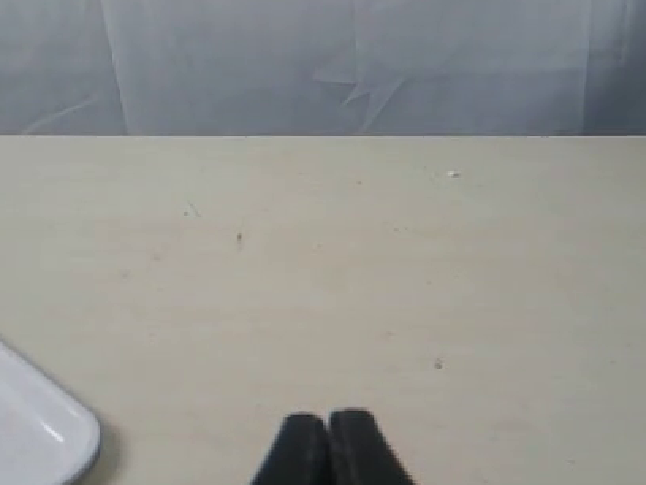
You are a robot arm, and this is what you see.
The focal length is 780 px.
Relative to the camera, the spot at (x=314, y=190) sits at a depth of 60 centimeters.
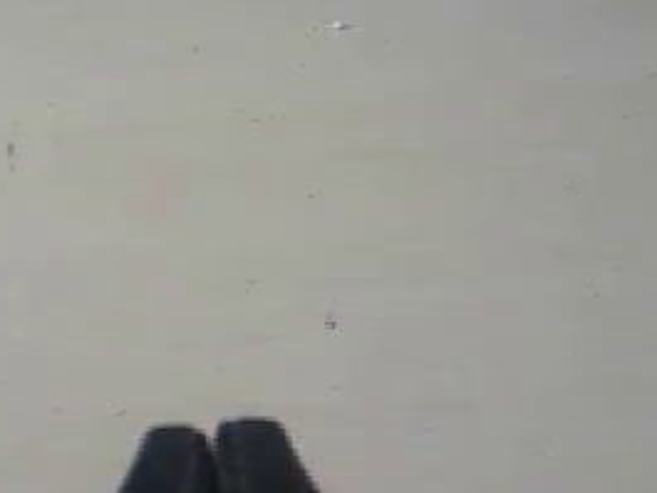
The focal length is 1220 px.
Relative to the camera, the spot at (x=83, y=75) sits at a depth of 58 centimeters.
